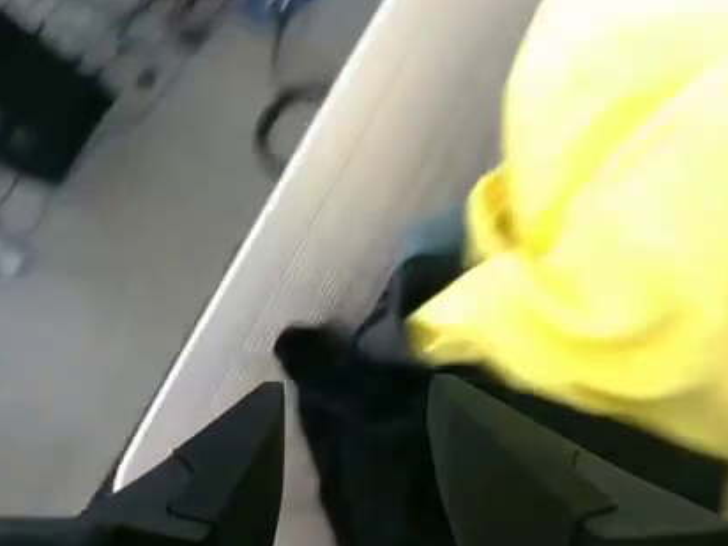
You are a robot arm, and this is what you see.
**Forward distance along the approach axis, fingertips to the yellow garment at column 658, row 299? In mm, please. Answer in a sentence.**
Along the gripper's pointing direction, the yellow garment at column 658, row 299 lies ahead of the fingertips by 57 millimetres.

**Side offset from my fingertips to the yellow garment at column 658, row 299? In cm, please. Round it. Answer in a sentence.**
The lateral move that lines the hand up with the yellow garment at column 658, row 299 is 9 centimetres right.

